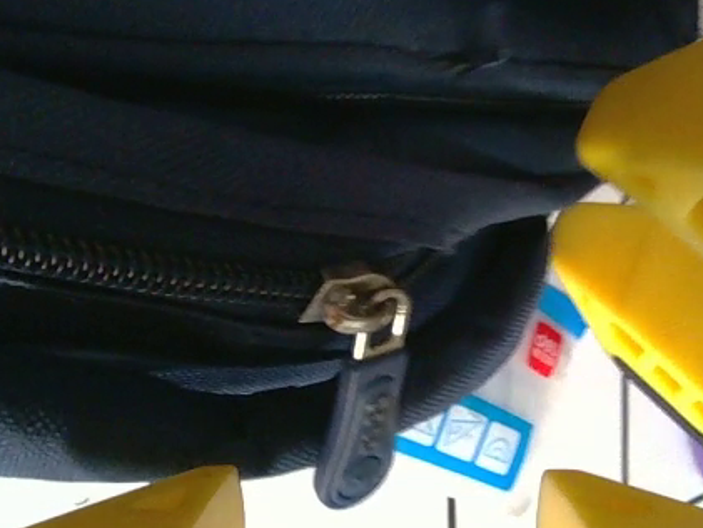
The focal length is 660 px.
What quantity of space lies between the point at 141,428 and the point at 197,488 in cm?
3.2

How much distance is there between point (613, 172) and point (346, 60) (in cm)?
4.7

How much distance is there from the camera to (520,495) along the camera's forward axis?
24.9 cm

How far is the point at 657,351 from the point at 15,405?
4.79 inches

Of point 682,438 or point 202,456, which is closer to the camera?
point 202,456

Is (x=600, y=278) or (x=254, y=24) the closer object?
(x=254, y=24)

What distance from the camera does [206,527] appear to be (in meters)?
0.078

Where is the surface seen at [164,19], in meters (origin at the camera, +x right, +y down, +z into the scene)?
(-0.028, -0.037, 0.099)

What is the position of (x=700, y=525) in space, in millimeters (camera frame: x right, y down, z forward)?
(39, 29, 71)

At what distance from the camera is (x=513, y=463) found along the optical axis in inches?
9.57

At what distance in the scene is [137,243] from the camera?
9.9 cm

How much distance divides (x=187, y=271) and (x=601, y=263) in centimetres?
9.3

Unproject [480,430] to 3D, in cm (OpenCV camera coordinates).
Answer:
(4.6, 5.9, 23.3)

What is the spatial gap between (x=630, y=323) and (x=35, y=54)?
0.123 meters

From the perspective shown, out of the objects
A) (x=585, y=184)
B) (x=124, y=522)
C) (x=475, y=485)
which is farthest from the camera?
(x=475, y=485)

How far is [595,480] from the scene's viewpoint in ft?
0.277

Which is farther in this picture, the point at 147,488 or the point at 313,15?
the point at 313,15

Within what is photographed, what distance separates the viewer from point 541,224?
0.496ft

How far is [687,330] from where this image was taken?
139mm

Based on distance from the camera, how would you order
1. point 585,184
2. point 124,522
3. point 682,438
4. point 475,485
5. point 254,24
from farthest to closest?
point 682,438 → point 475,485 → point 585,184 → point 254,24 → point 124,522

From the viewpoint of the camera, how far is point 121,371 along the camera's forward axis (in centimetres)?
11.1

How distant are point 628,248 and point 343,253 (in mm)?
72

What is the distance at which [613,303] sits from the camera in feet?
0.471
